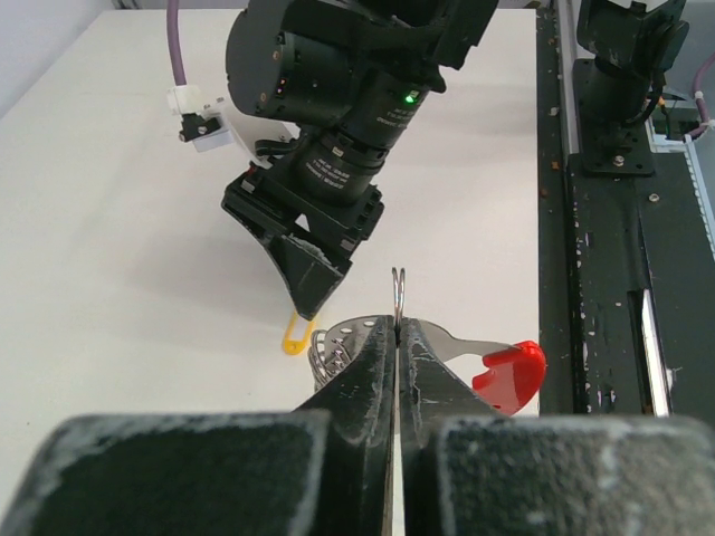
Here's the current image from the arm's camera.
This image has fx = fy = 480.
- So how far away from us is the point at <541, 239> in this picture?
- About 45.3 cm
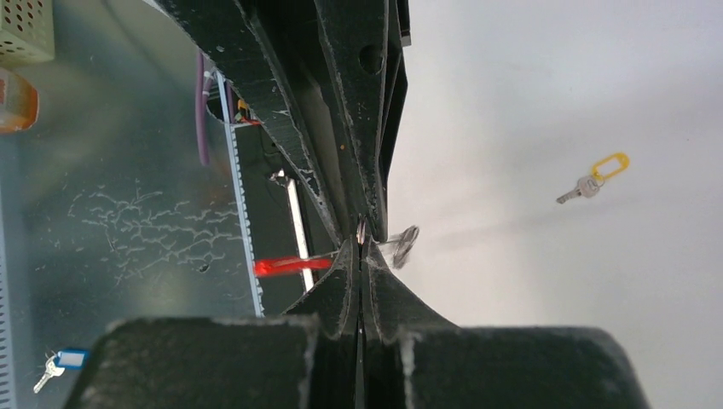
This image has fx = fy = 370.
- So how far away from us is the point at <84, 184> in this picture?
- About 50.2 cm
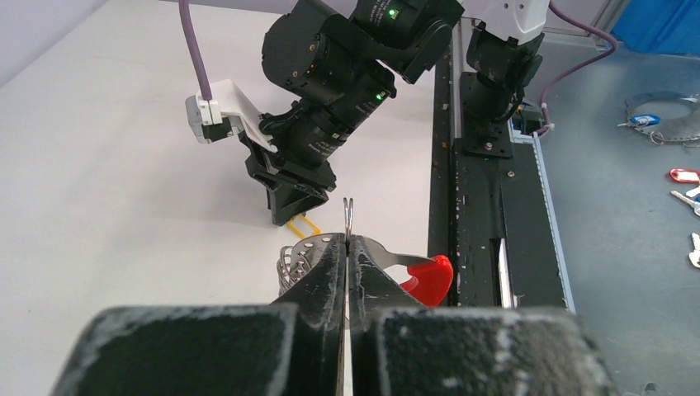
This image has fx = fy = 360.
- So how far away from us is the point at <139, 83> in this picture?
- About 59.3 cm
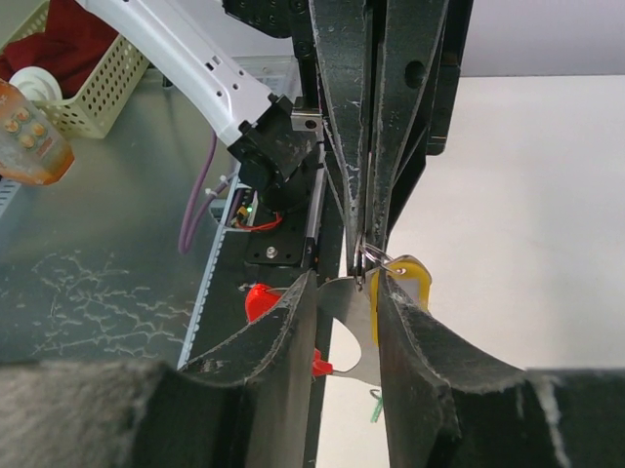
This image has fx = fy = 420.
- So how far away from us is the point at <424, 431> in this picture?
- About 5.7 cm
